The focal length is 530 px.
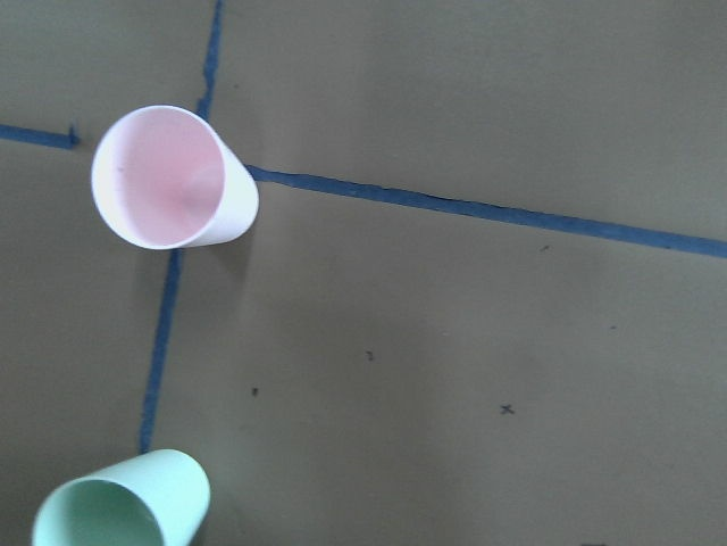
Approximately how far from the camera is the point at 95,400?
0.367 meters

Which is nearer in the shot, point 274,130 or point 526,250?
point 526,250

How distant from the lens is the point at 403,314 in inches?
13.63

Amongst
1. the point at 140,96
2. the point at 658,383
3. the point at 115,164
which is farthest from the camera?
the point at 140,96

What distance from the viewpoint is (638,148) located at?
1.094 ft

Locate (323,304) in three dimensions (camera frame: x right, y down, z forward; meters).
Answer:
(-0.028, 0.022, 0.352)

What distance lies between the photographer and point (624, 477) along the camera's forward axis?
0.328 meters

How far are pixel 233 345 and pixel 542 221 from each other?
0.725ft

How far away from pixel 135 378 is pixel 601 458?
12.31 inches

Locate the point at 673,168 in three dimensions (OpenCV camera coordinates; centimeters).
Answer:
(19.4, -6.5, 33.1)

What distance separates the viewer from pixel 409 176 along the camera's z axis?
13.74 inches

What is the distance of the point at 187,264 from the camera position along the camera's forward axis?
14.34 inches

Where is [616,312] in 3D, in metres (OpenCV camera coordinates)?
(0.159, 0.026, 0.332)

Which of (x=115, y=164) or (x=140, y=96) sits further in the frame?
(x=140, y=96)

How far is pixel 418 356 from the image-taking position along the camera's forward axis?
1.129ft

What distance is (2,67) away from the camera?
1.261ft

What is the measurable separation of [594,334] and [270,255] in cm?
21.7

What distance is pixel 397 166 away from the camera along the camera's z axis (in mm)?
350

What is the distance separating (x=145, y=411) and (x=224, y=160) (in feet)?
0.621

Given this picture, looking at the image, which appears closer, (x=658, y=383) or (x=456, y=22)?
(x=658, y=383)

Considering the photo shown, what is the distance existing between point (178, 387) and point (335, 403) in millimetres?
109

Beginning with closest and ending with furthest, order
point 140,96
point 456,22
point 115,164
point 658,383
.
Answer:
1. point 115,164
2. point 658,383
3. point 456,22
4. point 140,96

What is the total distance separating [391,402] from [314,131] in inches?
7.43
